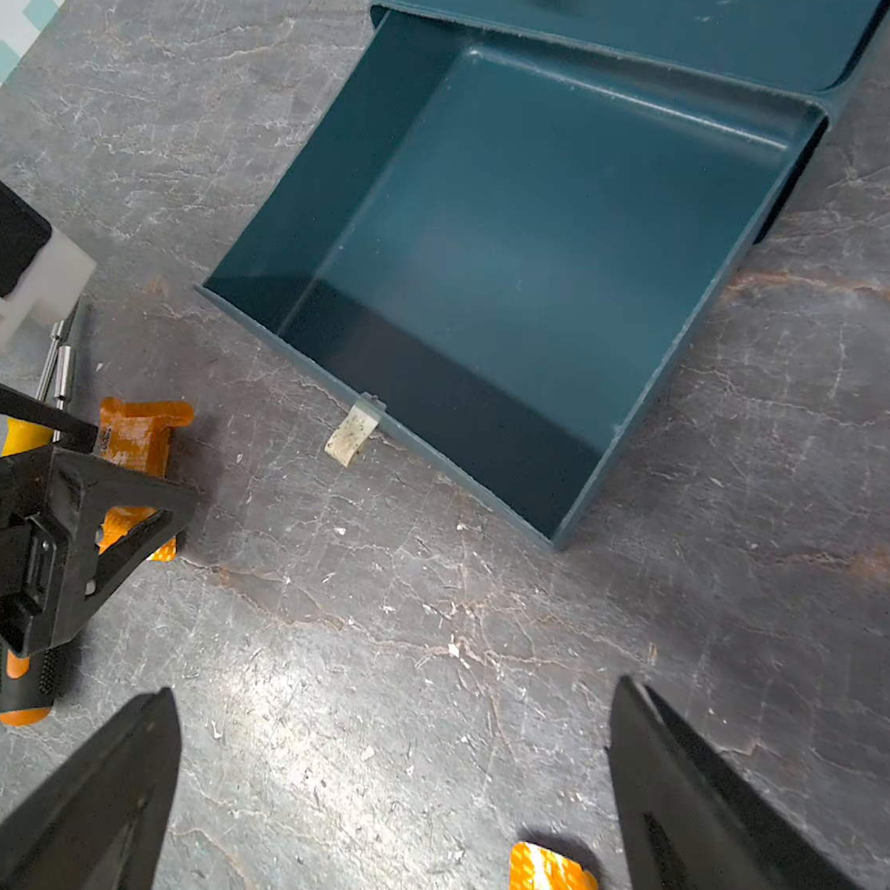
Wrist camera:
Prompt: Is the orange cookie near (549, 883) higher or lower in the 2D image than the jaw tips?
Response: lower

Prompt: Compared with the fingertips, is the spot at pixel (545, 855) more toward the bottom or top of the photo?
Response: bottom

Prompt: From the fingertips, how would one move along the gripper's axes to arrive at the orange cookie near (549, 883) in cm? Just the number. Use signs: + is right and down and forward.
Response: (5.7, 12.6, 3.8)

